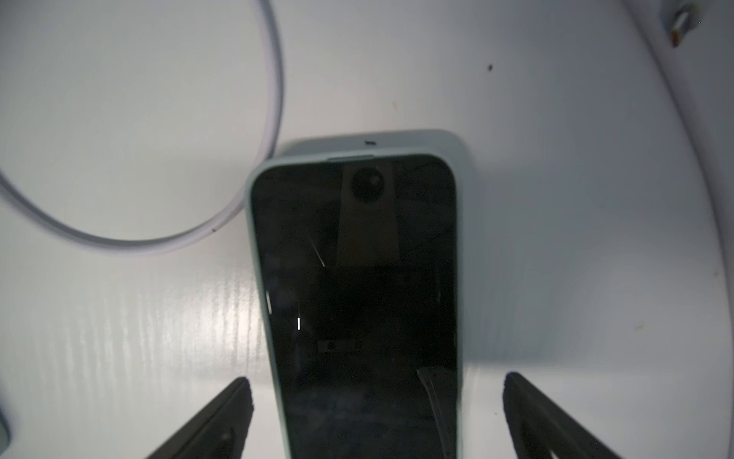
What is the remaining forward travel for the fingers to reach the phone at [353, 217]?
2.1 cm
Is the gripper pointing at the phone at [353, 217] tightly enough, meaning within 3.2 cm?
No
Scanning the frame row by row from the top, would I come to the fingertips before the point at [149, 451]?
Yes
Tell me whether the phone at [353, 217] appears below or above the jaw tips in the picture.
Above
